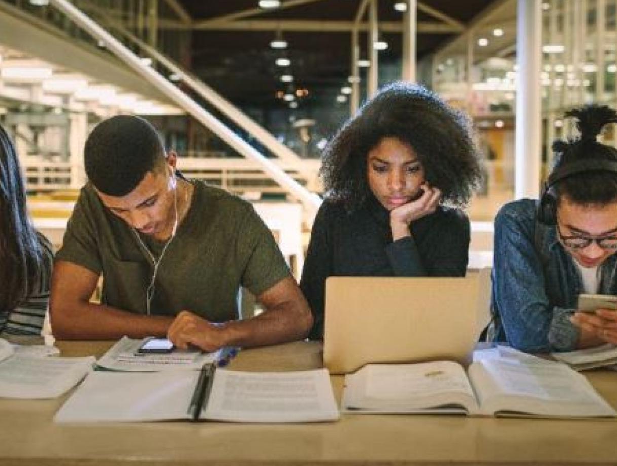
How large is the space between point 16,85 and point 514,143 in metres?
4.68

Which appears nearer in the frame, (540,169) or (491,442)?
(491,442)

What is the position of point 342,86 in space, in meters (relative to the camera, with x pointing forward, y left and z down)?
(12.12, -0.48, -2.10)

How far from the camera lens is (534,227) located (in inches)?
76.0

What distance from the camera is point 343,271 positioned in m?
2.14

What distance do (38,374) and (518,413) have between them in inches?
31.3

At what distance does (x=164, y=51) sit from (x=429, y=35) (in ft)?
13.9

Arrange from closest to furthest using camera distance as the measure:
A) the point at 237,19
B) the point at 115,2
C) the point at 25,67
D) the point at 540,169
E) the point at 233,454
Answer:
the point at 233,454
the point at 540,169
the point at 25,67
the point at 115,2
the point at 237,19

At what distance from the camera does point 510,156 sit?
39.7 ft

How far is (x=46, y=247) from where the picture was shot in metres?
2.08

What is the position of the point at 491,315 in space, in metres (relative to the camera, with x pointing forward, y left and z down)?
(2.14, -0.46, 0.21)

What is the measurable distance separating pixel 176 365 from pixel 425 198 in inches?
32.8

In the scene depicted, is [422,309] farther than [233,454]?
Yes

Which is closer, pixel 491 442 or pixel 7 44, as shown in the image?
pixel 491 442

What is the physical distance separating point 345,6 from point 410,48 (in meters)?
5.64

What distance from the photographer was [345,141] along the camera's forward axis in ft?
7.19

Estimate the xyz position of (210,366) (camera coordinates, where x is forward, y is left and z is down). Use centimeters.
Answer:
(146, 17, 23)

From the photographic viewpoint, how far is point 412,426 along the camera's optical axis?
1173 mm

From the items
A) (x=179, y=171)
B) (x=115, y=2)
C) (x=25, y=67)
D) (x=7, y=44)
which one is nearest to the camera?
(x=179, y=171)

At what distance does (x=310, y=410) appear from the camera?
1.21 metres

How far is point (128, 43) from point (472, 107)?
5333mm

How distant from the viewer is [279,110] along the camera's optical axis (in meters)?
10.4

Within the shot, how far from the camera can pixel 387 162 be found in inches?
80.2
